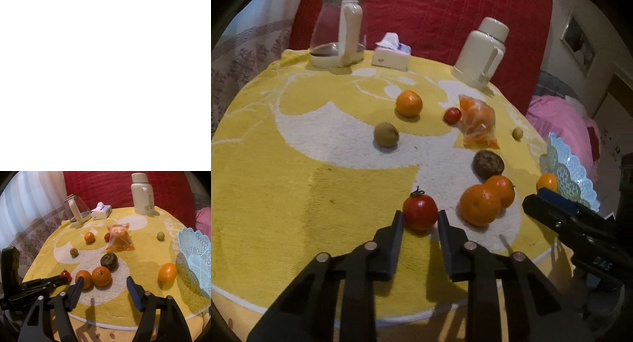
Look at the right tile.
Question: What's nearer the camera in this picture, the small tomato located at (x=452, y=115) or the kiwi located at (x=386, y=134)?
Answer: That would be the kiwi.

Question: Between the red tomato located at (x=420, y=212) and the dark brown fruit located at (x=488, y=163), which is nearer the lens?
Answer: The closer one is the red tomato.

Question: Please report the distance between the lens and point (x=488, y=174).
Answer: Roughly 18.3 centimetres from the viewpoint.

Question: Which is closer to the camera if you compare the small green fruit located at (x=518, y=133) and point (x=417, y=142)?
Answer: Going with point (x=417, y=142).

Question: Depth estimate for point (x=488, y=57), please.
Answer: 33.9 centimetres from the camera.

